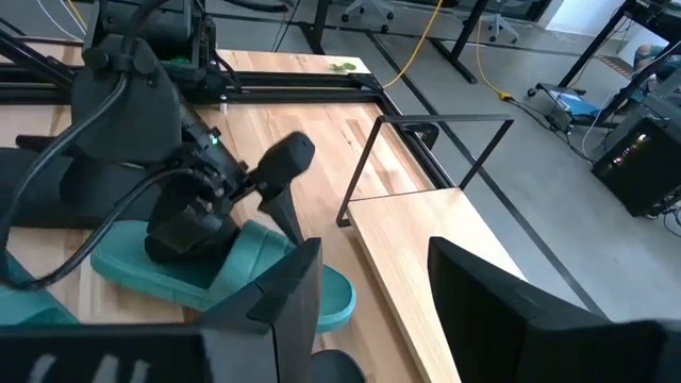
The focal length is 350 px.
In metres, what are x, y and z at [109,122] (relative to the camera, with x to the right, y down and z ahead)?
(-0.151, -0.044, 0.217)

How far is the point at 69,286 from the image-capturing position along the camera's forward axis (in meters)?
0.34

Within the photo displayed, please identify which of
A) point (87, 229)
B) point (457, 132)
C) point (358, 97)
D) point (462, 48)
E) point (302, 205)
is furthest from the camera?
point (462, 48)

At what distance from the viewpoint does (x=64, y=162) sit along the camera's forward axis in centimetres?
35.6

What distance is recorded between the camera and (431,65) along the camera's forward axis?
3201mm

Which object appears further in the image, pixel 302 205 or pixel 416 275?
pixel 302 205

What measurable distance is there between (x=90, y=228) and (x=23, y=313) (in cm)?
12.5

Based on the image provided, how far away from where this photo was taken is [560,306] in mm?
65

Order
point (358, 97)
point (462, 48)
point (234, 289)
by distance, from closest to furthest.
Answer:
point (234, 289)
point (358, 97)
point (462, 48)

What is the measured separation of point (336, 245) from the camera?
1.508 feet

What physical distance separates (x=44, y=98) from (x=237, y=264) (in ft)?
1.32

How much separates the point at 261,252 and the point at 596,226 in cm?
254.4

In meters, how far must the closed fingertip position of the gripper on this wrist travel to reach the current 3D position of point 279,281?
0.04

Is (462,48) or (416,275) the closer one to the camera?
(416,275)

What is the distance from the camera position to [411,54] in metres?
3.24

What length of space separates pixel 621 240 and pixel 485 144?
3.442ft

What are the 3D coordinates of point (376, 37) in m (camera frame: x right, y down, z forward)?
(0.271, -1.471, 3.299)

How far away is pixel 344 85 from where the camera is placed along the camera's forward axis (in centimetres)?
72.8

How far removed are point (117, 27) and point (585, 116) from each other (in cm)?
356.5

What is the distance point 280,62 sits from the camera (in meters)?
0.73

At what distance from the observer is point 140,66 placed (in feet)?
0.70

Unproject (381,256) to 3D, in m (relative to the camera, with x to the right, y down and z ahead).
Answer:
(0.040, 0.076, 0.408)

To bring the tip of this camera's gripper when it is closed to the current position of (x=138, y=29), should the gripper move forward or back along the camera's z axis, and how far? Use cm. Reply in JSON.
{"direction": "forward", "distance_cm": 10.2}

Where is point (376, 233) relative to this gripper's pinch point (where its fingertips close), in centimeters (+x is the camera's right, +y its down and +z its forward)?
(2.5, 3.3, 32.1)

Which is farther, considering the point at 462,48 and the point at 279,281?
the point at 462,48

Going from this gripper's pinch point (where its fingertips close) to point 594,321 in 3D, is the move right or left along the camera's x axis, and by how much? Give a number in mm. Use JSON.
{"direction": "right", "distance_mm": 32}

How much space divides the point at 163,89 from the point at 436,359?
1.096 feet
